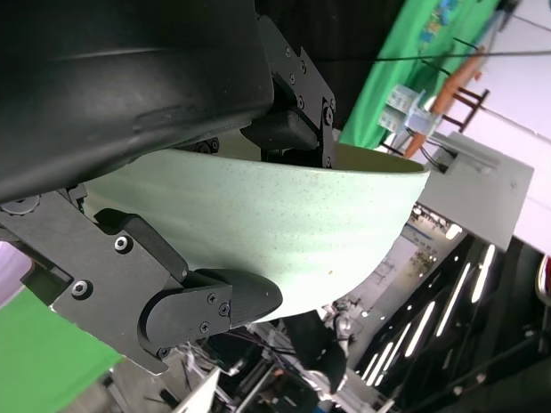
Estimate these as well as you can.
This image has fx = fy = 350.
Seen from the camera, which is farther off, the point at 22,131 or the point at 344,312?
The point at 344,312
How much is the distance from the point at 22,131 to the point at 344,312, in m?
2.29 m
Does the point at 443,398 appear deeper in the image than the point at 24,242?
Yes
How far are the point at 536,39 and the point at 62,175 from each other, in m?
1.92 m
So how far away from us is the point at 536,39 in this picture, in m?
1.44 m
